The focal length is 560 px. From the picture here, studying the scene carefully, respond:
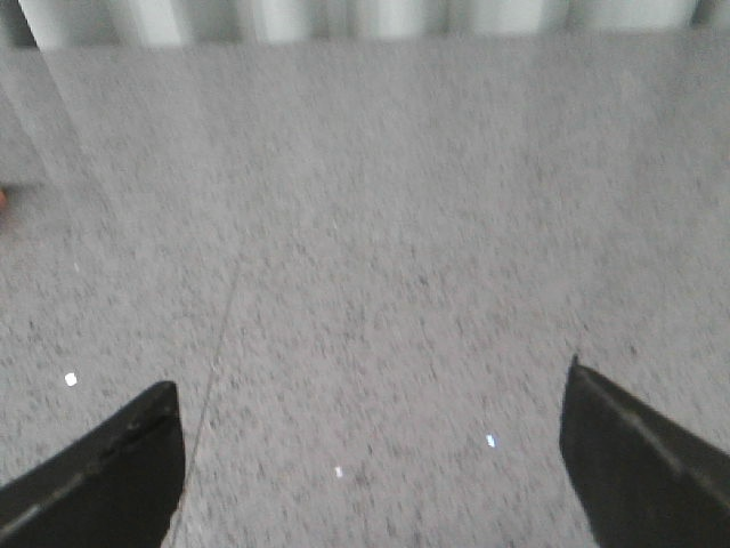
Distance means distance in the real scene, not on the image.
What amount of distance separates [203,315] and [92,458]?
0.269 meters

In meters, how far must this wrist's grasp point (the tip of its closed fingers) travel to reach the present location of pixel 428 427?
0.183

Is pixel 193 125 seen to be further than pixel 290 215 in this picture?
Yes

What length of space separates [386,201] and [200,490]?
0.237 metres

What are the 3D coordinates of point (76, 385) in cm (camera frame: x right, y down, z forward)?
(-15.8, 6.9, 31.4)

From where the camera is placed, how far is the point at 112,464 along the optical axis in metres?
0.086

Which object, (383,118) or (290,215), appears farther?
(383,118)

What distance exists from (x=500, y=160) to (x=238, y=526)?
0.329 m

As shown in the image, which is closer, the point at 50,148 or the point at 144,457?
the point at 144,457

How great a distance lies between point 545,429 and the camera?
0.286 metres

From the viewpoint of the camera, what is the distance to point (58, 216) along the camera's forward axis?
42.1 centimetres

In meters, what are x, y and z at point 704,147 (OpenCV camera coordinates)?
(0.278, -0.091, 0.459)

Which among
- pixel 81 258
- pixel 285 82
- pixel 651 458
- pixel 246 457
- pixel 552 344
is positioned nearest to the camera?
pixel 651 458

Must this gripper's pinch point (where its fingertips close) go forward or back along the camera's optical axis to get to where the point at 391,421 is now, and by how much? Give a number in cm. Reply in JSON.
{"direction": "forward", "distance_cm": 17.5}

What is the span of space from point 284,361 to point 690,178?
33.6 cm

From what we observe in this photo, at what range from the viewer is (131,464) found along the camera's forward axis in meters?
0.091

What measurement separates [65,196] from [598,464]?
0.441 m

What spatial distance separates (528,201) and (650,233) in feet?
0.275

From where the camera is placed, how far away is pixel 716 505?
0.067 metres

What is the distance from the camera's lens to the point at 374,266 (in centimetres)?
37.3

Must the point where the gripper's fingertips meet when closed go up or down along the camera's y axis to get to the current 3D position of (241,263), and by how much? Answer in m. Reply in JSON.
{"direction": "up", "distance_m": 0.030}

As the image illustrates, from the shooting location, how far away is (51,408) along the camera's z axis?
0.304 metres

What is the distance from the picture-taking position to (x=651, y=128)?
0.483 metres

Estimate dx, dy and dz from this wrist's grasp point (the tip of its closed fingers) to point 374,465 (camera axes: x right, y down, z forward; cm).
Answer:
(0.3, 6.8, 15.9)

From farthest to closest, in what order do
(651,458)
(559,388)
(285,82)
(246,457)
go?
1. (285,82)
2. (559,388)
3. (246,457)
4. (651,458)

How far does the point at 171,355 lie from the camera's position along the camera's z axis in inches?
12.84

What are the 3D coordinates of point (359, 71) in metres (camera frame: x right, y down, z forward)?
(-0.002, -0.192, 0.573)
